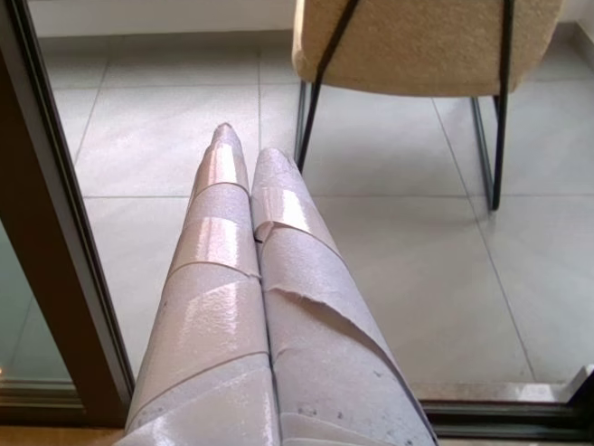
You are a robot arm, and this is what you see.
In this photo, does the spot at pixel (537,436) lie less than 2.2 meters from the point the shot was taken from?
Yes.

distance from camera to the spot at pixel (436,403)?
It's 1.32 meters away.

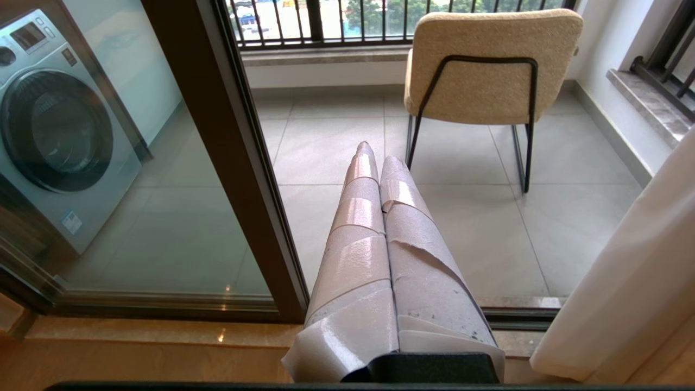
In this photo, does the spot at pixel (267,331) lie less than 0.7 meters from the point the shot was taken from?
No.

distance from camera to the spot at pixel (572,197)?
It's 1.62 meters away.

